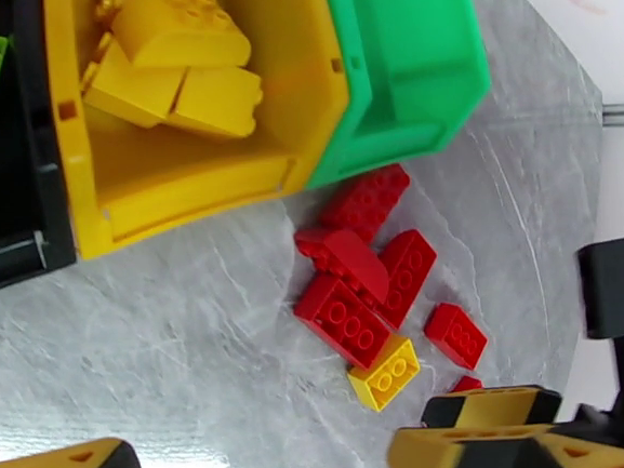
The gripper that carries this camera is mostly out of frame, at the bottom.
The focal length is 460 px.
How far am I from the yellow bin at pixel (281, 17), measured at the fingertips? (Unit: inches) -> approx. 7.4 inches
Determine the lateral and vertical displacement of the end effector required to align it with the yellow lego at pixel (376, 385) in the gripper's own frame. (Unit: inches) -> right 1.2 inches, down 5.5 inches
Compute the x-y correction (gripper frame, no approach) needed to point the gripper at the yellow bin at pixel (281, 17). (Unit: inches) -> left 1.0 inches, up 3.5 inches
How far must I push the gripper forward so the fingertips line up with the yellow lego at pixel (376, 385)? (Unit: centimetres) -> approx. 16.6 centimetres
